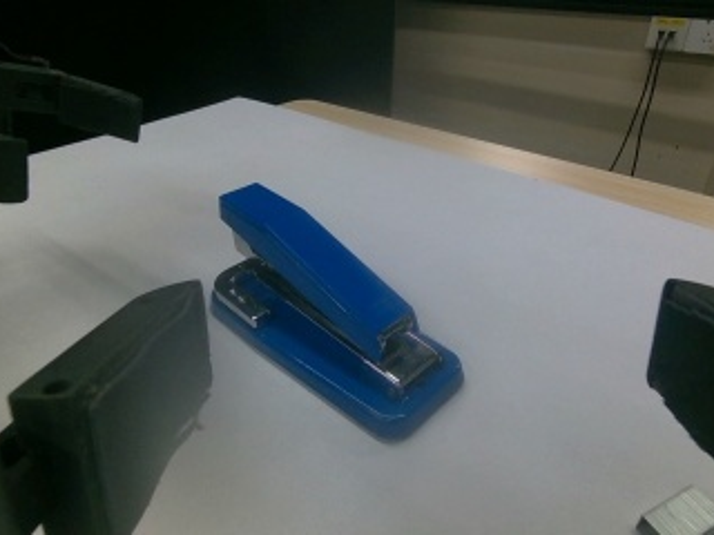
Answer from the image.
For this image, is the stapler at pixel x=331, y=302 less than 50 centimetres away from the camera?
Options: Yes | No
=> Yes
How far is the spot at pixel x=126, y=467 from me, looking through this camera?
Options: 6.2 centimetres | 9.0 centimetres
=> 6.2 centimetres
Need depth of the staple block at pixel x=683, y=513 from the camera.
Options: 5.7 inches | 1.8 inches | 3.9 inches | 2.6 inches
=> 5.7 inches
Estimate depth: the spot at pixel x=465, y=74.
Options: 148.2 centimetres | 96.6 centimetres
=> 148.2 centimetres
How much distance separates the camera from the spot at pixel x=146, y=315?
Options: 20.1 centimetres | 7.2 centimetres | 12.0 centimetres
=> 7.2 centimetres
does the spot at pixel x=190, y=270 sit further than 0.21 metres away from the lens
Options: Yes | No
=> Yes
